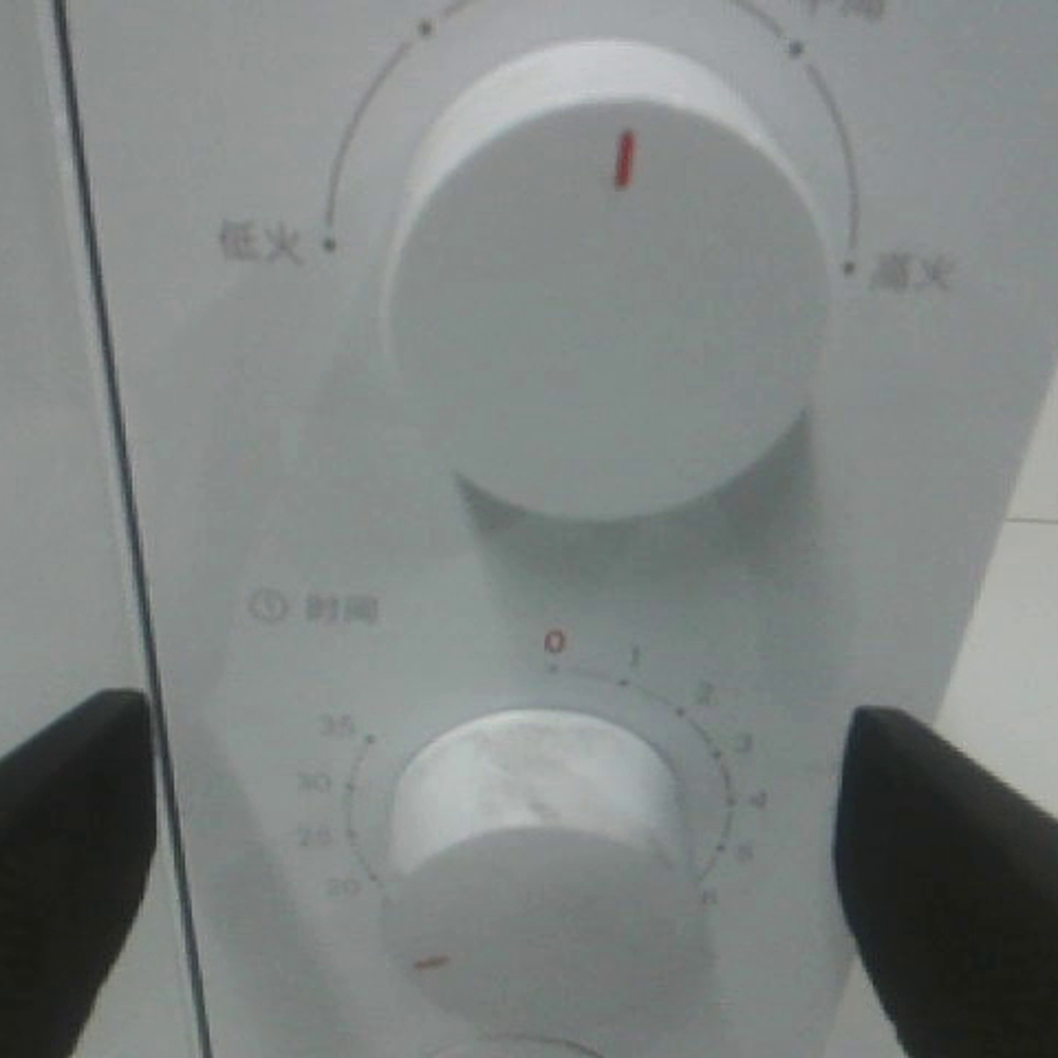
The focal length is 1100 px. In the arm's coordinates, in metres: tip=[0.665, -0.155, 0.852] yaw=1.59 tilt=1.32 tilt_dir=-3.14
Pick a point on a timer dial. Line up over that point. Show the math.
Timer dial: pixel (543, 847)
Where the gripper would land: (510, 774)
Offset right in the picture ≈ 0.004 m
Offset up in the picture ≈ -0.005 m
Picture right, in the arm's axes = (cos(yaw), sin(yaw)) = (cos(1.59), sin(1.59)) = (-0.019, 1.000)
Picture up, in the arm's axes = (-sin(yaw), cos(yaw)) = (-1.000, -0.019)
Move = offset right × picture right + offset up × picture up = 0.004 × (-0.019, 1.000) + (-0.005) × (-1.000, -0.019) = (0.005, 0.004) m
Target = tip + move = (0.665, -0.155) + (0.005, 0.004) = (0.670, -0.151) m
Length of the move = √(0.005² + 0.004²) = 0.006 m
Lined up to begin with (within 0.02 m)? 0.006 < 0.02, so yes
